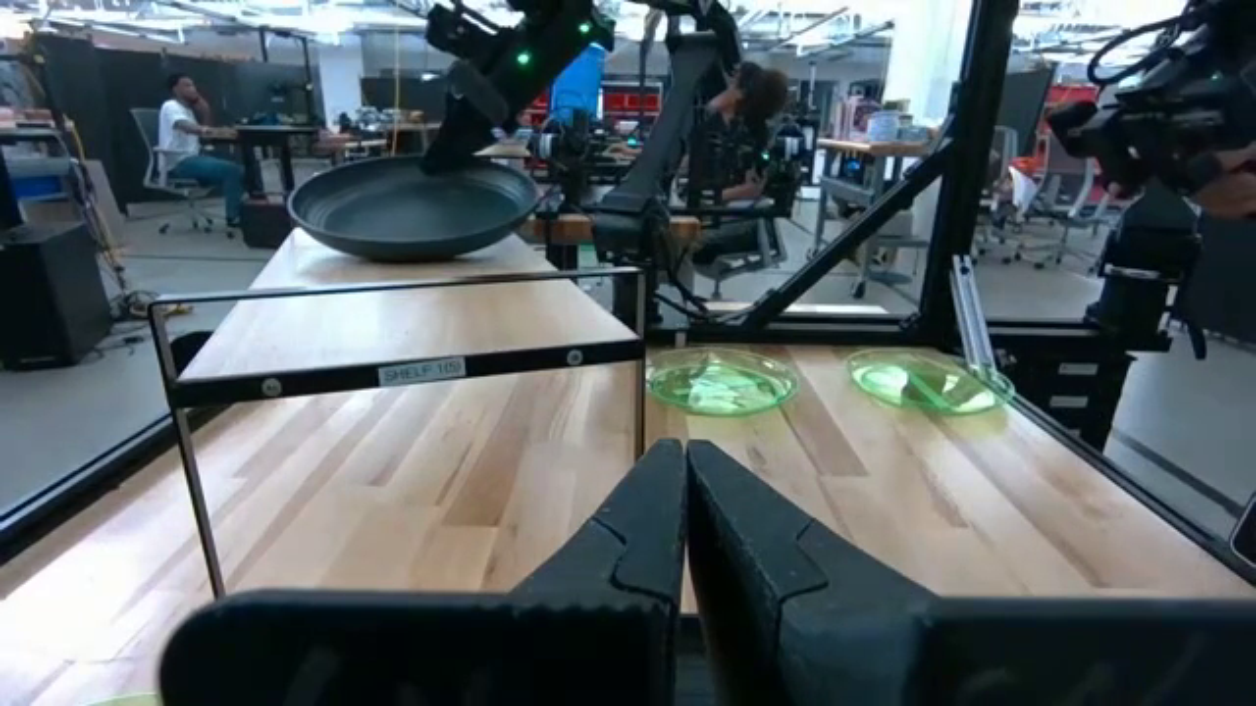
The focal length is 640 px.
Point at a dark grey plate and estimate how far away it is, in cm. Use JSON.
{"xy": [381, 212], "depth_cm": 51.8}
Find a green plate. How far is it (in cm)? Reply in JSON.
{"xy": [905, 375], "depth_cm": 66.6}
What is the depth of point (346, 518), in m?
0.415
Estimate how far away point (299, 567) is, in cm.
36.8
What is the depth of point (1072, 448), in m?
0.527
